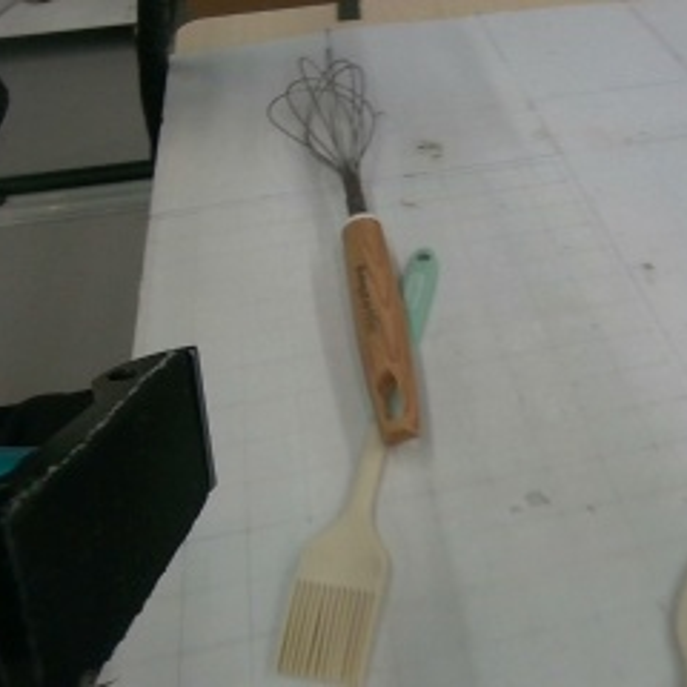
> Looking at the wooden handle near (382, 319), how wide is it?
0.021 meters or so.
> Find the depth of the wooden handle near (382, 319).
Close to 0.268 meters.
